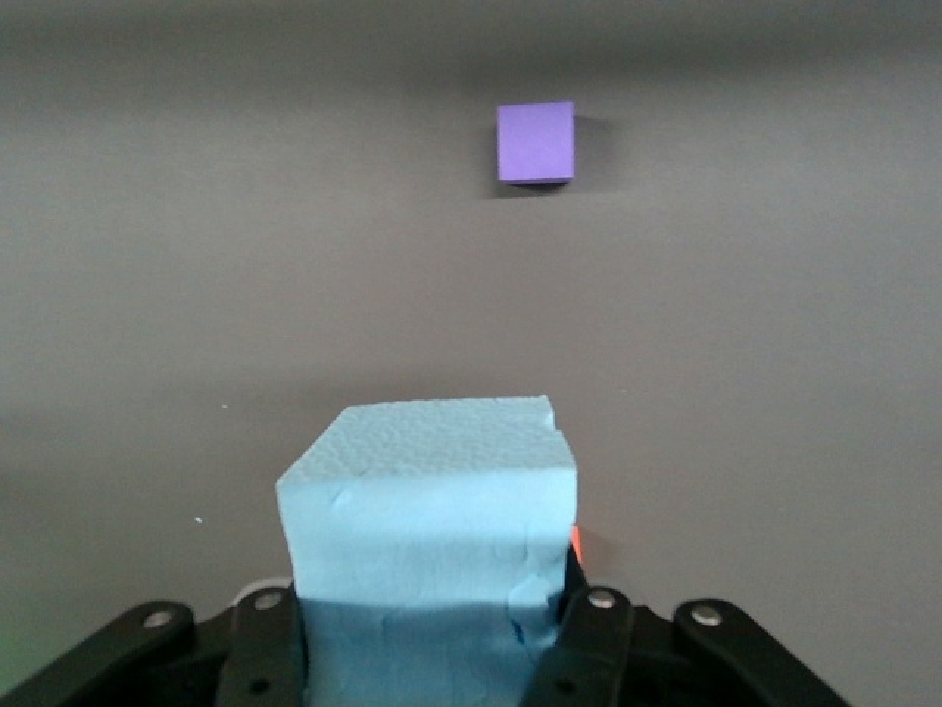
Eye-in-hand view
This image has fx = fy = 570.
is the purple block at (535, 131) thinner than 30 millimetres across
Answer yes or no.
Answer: No
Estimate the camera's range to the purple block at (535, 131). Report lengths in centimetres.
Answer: About 46.7 centimetres
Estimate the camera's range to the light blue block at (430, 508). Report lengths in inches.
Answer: About 4.2 inches
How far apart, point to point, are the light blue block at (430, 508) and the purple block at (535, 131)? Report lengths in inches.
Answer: About 16.6 inches
